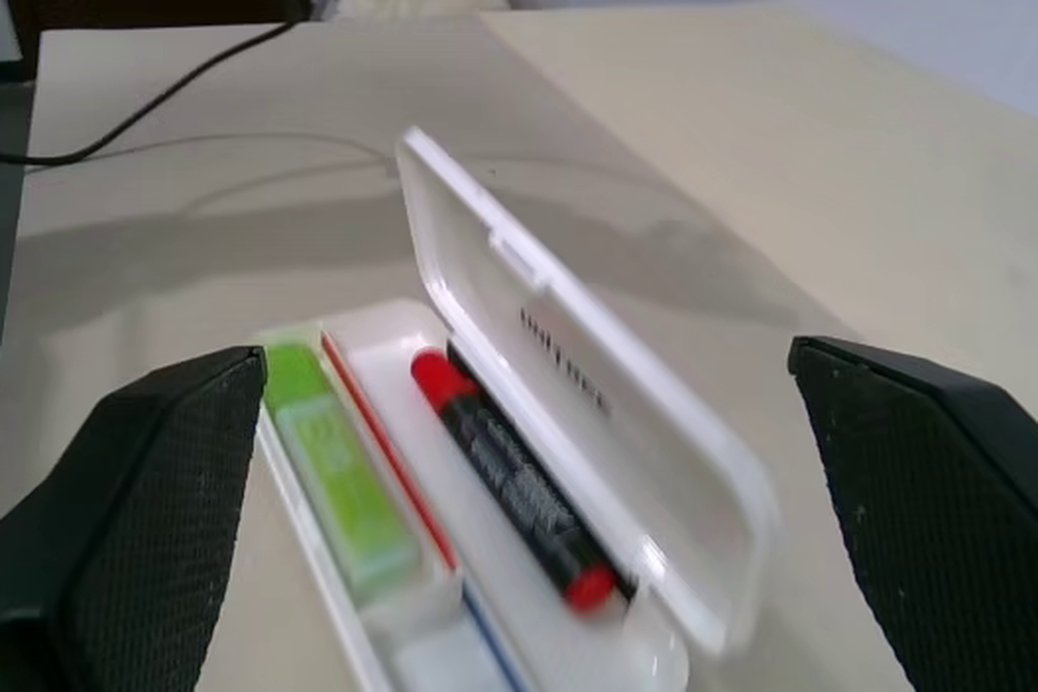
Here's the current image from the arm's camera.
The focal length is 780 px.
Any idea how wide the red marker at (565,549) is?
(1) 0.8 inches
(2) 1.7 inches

1

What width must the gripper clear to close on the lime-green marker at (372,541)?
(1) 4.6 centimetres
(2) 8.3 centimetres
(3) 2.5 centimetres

3

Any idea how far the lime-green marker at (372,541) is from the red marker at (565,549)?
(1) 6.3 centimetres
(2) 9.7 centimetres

1

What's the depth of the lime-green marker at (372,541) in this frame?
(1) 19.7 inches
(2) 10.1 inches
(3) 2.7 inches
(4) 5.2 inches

2

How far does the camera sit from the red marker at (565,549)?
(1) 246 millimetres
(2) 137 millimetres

1

